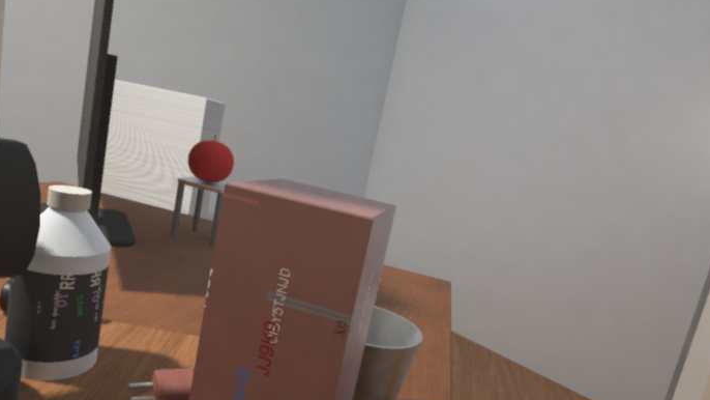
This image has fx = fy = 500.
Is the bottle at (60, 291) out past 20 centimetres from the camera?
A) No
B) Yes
B
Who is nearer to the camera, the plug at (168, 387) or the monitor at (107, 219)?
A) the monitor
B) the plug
B
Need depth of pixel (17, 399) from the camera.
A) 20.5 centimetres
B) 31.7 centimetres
B
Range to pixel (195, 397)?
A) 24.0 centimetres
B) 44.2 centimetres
A
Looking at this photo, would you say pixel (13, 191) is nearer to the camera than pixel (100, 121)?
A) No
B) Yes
B
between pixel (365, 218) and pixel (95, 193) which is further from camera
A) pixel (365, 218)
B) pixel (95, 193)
B
